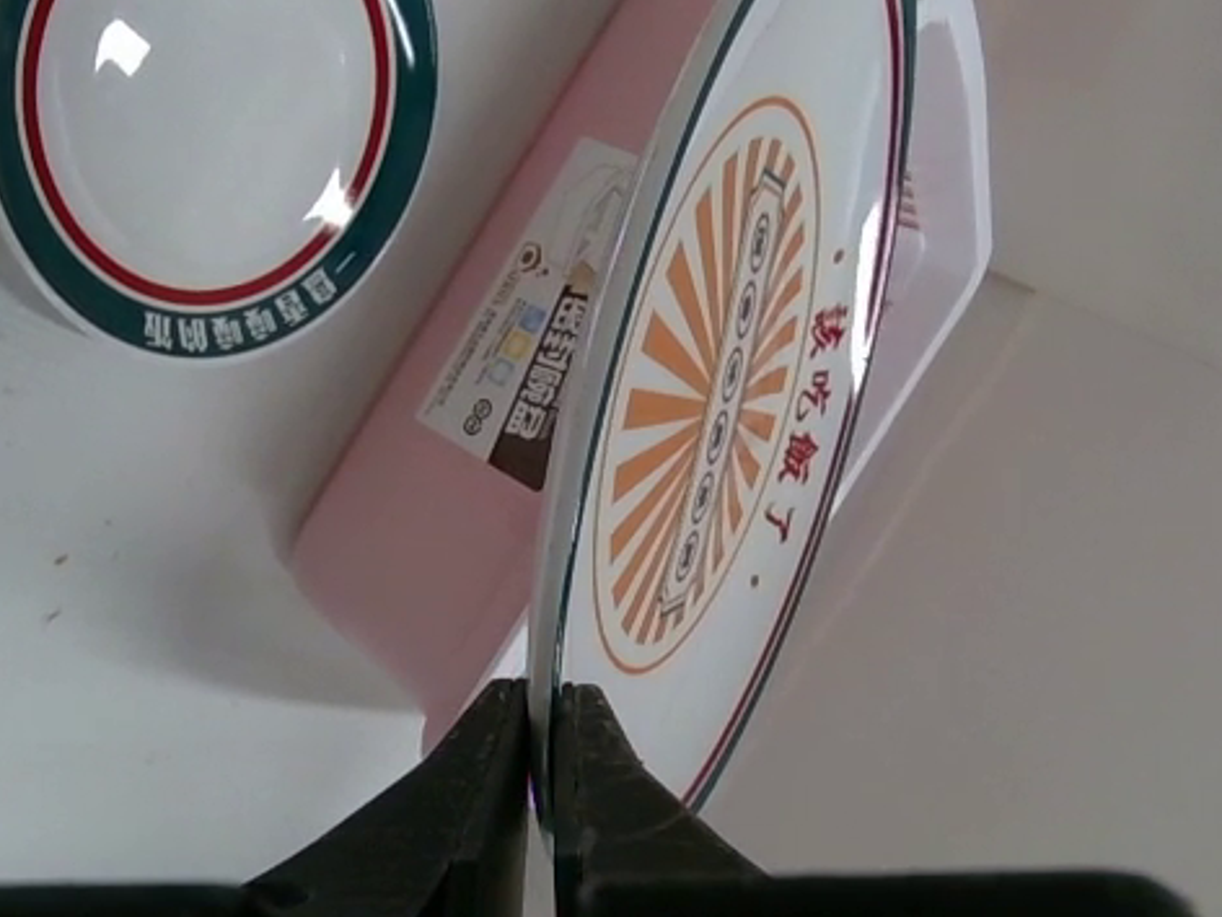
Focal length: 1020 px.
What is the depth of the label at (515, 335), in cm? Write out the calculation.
Actual size: about 14.3 cm
Opposite edges: (479, 458), (568, 160)
Size in the image = sqrt((568 - 479)^2 + (458 - 160)^2) = 311 px
Depth = focal length * actual size / size in the image = 1020 * 14.3 / 311 = 46.9 cm
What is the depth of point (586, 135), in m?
0.459
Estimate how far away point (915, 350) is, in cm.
66.2
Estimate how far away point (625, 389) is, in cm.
12.9
